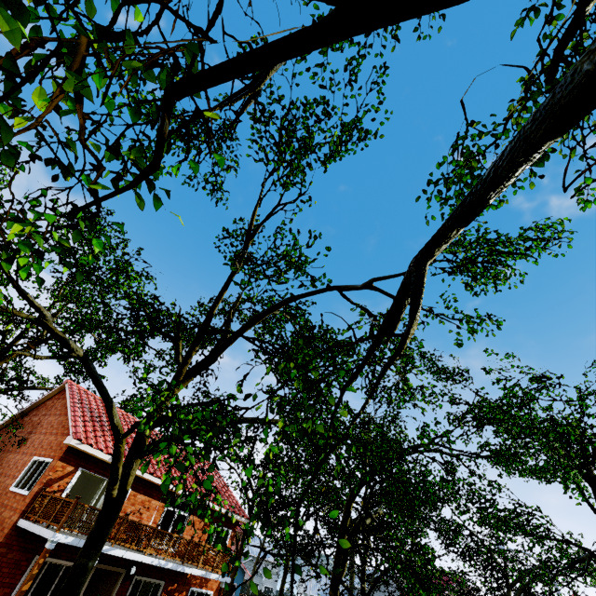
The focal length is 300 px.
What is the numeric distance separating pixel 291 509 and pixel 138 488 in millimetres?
14967

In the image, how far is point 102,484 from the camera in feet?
46.8

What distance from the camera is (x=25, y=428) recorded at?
16922mm

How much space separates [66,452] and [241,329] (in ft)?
35.0

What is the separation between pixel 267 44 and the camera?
1.37 metres

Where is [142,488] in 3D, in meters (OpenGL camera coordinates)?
(-8.20, -10.07, -15.76)

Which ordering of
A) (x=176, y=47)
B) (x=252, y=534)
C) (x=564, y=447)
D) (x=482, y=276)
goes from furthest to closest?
1. (x=564, y=447)
2. (x=482, y=276)
3. (x=252, y=534)
4. (x=176, y=47)

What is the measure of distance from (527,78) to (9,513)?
20.5 m

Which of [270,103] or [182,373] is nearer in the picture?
[270,103]

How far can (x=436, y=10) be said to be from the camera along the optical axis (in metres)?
1.33

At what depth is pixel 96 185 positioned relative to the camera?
212 cm

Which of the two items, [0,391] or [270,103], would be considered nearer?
[270,103]

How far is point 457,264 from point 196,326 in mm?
9475

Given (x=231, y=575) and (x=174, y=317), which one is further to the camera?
(x=231, y=575)

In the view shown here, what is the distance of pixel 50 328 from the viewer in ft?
22.0

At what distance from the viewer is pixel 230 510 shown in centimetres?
1944

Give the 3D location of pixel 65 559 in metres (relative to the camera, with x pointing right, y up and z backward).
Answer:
(-9.81, -11.03, -12.58)

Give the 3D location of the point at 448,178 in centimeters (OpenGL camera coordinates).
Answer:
(270, 215, -534)

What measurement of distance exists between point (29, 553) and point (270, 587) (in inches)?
2678

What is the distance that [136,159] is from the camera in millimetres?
2059

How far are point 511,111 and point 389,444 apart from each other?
10.6 metres

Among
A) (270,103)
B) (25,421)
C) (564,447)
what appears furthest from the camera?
(25,421)

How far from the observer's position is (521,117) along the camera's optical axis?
4.59 m
